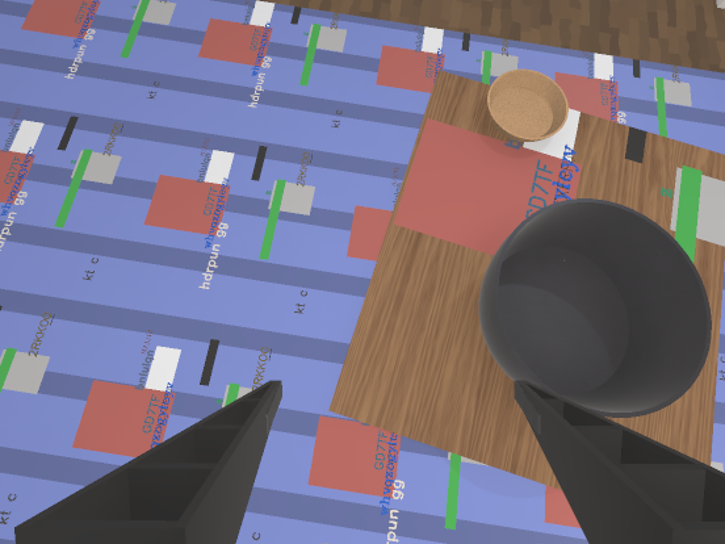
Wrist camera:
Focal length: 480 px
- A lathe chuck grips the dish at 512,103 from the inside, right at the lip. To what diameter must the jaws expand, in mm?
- about 66 millimetres
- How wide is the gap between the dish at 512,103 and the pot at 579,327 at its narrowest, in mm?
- about 82 millimetres
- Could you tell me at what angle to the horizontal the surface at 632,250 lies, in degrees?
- about 83°
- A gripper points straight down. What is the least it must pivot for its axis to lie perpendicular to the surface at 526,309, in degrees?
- about 0°
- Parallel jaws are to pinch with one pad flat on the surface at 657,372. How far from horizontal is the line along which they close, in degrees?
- about 6°
